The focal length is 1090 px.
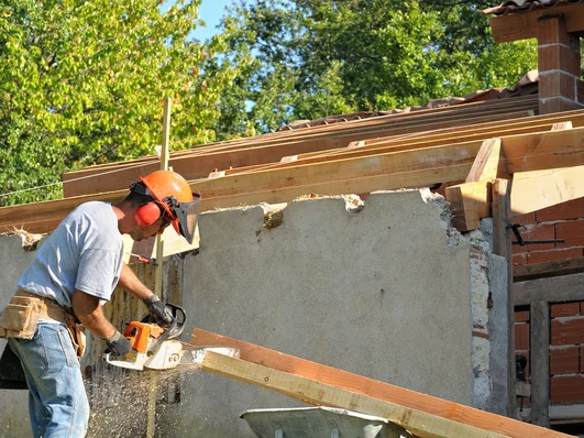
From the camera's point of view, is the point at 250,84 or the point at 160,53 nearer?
the point at 160,53

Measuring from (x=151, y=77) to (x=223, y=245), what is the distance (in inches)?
576

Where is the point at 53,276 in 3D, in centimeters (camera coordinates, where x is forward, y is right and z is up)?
(579, -127, -31)

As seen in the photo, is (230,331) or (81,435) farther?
(230,331)

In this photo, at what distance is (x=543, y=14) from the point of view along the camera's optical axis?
438 inches

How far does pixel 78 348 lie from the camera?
6049 mm

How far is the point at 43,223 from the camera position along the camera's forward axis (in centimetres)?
969

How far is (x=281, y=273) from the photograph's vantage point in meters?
8.09

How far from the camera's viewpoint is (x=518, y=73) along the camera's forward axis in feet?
86.7

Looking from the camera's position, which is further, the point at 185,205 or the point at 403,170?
the point at 403,170

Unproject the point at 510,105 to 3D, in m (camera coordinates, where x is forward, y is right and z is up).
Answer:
(11.42, 2.29, 1.19)

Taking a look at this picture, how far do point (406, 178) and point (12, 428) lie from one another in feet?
13.3

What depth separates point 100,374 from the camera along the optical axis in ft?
28.8

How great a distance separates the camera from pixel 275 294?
810cm

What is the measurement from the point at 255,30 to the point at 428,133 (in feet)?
81.4

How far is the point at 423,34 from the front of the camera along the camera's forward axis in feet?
89.5

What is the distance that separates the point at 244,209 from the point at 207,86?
15.7 m

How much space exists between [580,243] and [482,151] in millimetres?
3039

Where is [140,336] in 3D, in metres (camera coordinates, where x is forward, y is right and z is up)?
(5.91, -0.82, -0.63)

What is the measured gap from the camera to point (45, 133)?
22024 mm

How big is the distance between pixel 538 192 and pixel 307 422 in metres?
2.69

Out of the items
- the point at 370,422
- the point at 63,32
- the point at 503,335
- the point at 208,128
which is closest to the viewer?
the point at 370,422

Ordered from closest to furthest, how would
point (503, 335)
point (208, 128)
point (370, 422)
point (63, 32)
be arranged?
point (370, 422)
point (503, 335)
point (63, 32)
point (208, 128)
